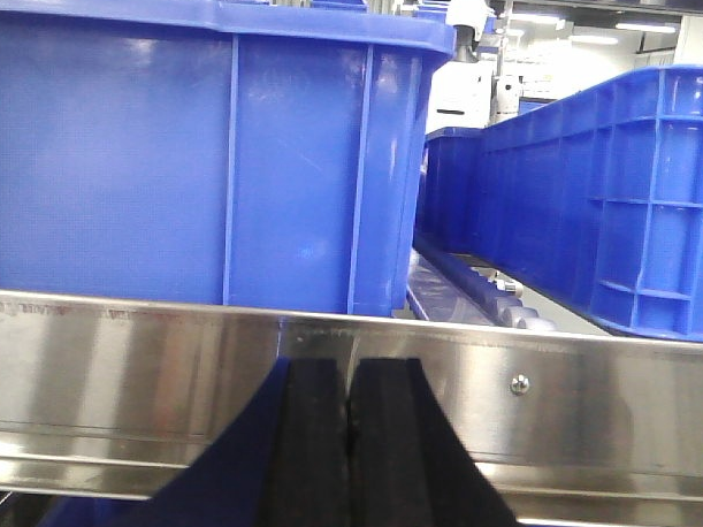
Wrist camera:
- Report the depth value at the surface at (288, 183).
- approximately 297 millimetres
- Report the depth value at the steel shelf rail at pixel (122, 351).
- approximately 280 millimetres
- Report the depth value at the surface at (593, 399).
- approximately 285 millimetres
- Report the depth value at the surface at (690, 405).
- approximately 291 millimetres
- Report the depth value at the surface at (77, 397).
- approximately 278 millimetres
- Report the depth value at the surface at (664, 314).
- approximately 341 millimetres
